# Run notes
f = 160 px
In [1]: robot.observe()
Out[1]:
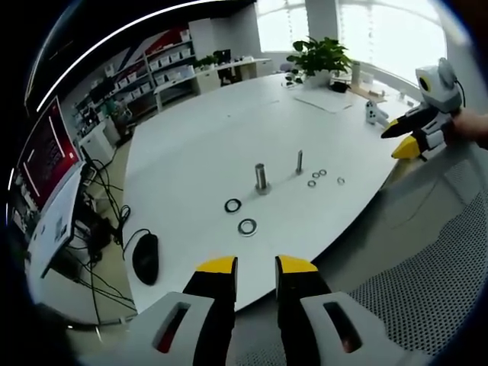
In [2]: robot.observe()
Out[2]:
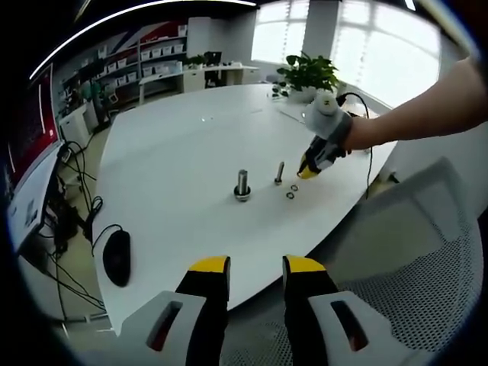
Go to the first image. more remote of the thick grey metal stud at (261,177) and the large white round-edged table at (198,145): the large white round-edged table
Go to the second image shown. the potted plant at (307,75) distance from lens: 79.2 centimeters
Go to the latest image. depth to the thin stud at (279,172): 35.9 centimeters
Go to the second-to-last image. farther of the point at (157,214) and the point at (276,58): the point at (276,58)
